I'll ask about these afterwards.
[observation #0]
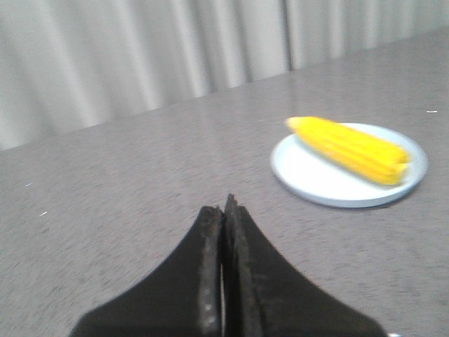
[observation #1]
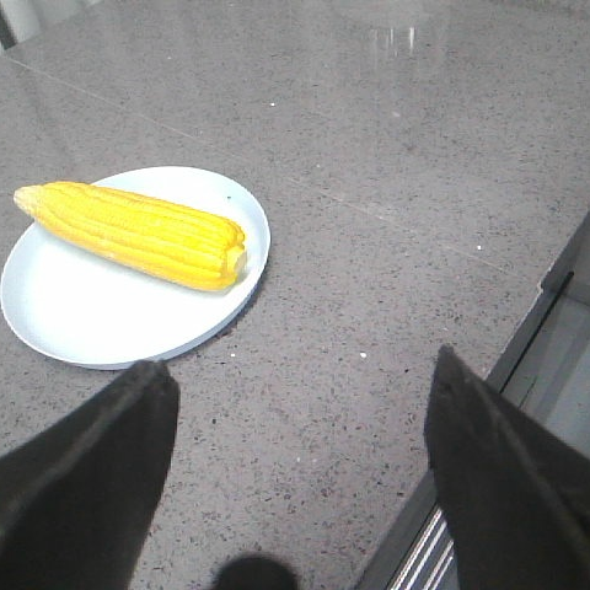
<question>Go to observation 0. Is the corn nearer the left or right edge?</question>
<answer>Right</answer>
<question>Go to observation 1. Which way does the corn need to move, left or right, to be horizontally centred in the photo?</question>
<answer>Right</answer>
